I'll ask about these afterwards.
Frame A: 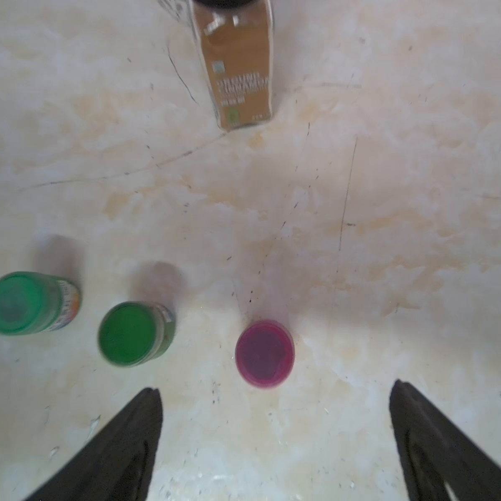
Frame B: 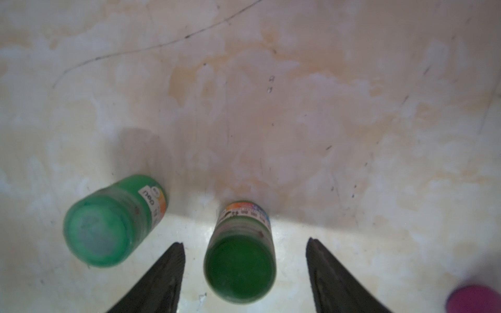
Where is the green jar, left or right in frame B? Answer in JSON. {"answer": "left"}
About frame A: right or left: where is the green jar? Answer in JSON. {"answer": "left"}
